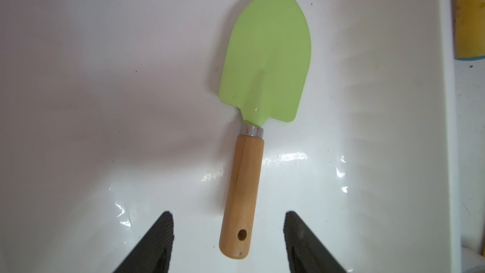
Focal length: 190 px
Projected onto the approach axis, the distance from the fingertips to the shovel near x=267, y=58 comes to 86mm.
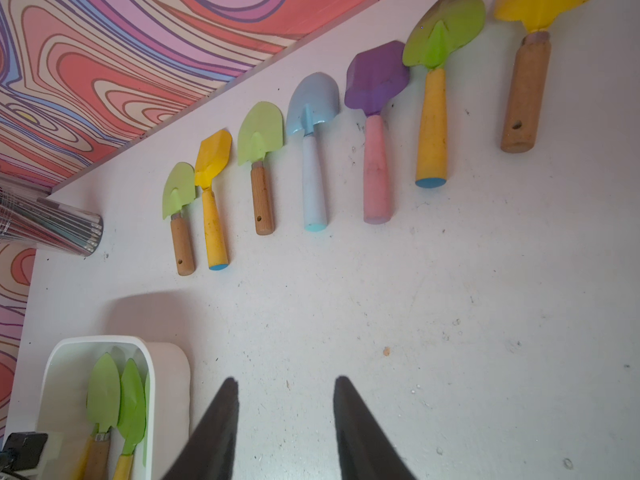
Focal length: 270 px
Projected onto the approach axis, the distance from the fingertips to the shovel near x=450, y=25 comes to 257mm.
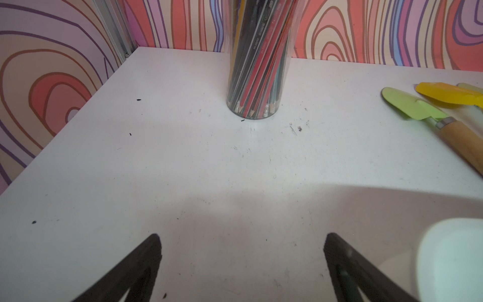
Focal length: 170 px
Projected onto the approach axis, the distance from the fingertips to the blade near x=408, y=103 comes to 201mm.
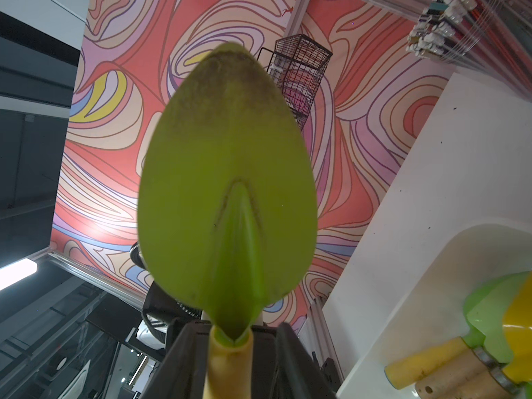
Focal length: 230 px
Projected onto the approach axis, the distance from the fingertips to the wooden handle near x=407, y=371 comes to 110mm.
